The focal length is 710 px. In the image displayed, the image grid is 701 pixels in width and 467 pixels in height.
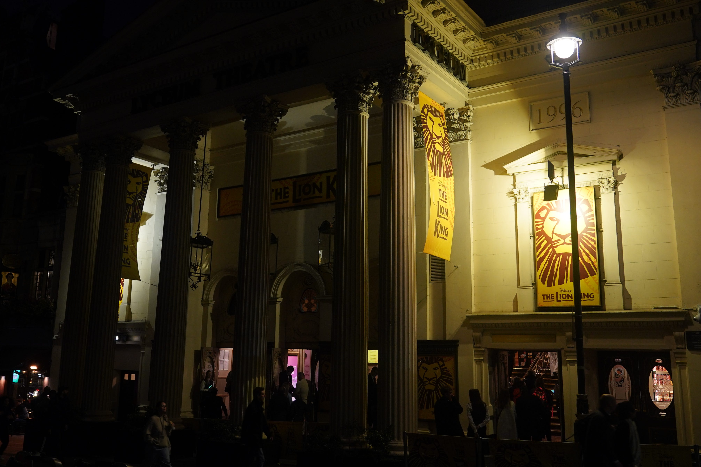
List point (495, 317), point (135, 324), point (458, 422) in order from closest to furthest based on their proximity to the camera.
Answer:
point (458, 422) → point (495, 317) → point (135, 324)

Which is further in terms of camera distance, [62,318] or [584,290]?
[62,318]

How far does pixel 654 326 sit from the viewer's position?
15323mm

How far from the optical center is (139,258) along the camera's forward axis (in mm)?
24156

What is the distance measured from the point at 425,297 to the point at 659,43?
786cm

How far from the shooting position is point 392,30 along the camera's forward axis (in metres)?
15.7

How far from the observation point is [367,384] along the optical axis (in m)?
16.2

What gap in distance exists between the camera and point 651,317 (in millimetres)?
15245

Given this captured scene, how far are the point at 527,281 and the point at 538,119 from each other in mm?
3952

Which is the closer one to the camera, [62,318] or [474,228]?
[474,228]

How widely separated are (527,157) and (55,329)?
58.3ft

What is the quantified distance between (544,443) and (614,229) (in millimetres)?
6459

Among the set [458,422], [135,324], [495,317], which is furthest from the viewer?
[135,324]

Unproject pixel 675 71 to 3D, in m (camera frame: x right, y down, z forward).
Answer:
(7.06, -3.54, 15.81)

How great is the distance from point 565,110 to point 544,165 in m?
2.25

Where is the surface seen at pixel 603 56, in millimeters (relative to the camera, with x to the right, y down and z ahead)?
(5872, -4145, 16804)

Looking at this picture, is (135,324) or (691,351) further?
(135,324)

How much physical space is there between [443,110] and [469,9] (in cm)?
256

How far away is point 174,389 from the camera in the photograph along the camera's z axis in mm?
17306

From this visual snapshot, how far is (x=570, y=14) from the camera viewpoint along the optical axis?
1674cm

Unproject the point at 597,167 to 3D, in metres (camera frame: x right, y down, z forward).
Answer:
(5.66, -1.52, 16.65)

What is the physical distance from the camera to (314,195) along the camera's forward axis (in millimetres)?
20821

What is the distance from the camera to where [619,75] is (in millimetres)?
16658
